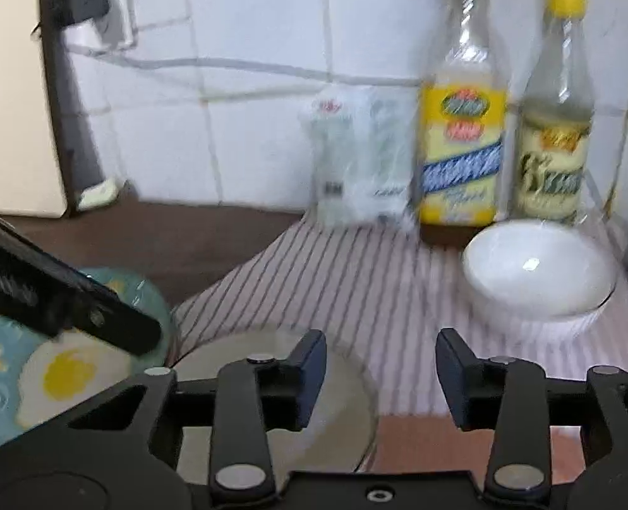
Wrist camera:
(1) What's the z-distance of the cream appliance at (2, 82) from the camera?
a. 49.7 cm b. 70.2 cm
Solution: a
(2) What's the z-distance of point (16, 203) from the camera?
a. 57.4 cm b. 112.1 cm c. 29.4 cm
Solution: a
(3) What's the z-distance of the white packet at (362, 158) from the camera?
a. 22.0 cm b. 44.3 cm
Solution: b
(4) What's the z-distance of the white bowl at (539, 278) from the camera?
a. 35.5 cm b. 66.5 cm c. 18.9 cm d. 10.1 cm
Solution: a
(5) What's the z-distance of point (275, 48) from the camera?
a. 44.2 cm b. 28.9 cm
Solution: a
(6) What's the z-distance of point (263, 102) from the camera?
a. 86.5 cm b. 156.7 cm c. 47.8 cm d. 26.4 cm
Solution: c
